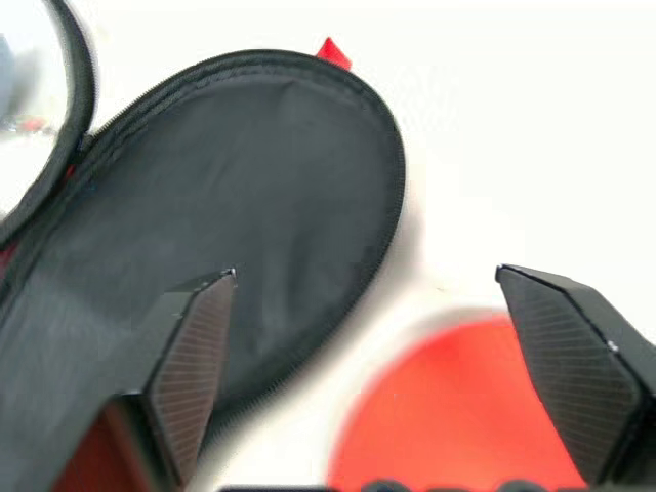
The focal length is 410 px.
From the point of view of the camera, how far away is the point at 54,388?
0.613 feet

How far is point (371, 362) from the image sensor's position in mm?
183

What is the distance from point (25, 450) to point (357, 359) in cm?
15.3

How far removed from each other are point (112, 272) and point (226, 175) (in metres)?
0.078

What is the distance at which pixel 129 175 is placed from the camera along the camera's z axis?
233mm

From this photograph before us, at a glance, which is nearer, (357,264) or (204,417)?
(204,417)

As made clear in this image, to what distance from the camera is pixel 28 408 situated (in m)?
0.185

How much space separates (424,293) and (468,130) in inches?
4.04

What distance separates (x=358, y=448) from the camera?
0.171 meters

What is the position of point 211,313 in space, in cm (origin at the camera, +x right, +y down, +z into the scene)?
(-2.3, 1.4, 8.5)

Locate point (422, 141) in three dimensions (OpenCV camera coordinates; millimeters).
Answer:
(57, -59, 227)

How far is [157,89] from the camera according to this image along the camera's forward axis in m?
0.248

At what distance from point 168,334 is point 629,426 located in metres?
0.074

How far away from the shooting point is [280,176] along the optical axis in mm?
218

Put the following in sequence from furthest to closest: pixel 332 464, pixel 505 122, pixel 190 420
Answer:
pixel 505 122 → pixel 332 464 → pixel 190 420

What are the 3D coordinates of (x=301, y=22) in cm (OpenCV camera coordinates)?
(-1.4, -15.6, 27.8)

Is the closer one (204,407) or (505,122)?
(204,407)

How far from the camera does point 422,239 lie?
0.204 metres

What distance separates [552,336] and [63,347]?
211 millimetres

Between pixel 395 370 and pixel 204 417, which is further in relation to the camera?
pixel 395 370

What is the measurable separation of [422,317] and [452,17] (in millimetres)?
210

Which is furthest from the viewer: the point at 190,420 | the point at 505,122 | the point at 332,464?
the point at 505,122

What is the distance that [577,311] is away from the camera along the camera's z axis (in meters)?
0.072
